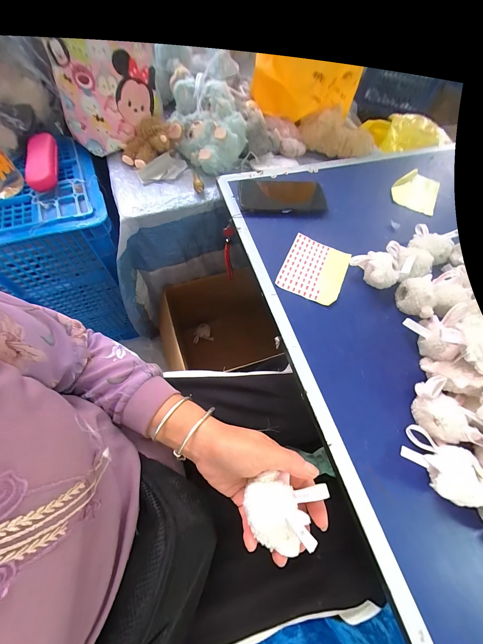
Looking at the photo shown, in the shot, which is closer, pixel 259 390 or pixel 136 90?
pixel 259 390

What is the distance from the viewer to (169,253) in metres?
0.568

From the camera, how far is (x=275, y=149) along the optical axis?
55.6cm

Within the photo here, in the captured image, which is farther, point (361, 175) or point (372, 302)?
point (361, 175)

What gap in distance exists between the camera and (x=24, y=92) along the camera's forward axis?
46.3 centimetres

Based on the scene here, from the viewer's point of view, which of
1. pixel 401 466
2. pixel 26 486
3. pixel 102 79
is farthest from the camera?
pixel 102 79

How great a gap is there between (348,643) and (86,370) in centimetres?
82.4

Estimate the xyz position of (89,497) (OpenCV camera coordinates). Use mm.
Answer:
(-130, 149, 204)

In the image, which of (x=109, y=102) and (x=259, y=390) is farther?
(x=109, y=102)

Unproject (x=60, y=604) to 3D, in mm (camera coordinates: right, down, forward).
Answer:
(-126, 197, 167)

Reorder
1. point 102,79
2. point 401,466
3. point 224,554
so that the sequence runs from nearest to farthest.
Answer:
1. point 401,466
2. point 224,554
3. point 102,79

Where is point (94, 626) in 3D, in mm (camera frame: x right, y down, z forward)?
(-122, 251, 198)

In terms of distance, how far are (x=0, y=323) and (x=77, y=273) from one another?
1.244 feet

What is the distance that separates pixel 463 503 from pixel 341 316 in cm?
24.0

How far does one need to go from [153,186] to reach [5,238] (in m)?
0.273

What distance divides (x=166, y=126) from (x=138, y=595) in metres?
0.724

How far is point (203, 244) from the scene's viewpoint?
585 millimetres

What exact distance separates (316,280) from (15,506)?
406mm

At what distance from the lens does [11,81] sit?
45.4cm

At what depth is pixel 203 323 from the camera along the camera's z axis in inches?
33.93

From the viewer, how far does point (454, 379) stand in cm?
28.6

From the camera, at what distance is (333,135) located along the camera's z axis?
0.542 meters

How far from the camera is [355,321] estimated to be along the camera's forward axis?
1.191ft
